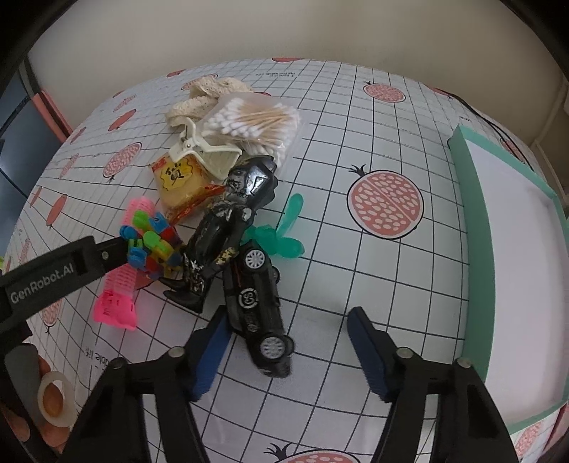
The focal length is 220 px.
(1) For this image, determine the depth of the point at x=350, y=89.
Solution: 234 millimeters.
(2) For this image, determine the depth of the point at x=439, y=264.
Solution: 131 millimeters.
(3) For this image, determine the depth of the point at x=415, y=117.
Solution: 205 millimeters.
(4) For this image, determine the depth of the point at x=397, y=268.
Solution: 133 millimeters.
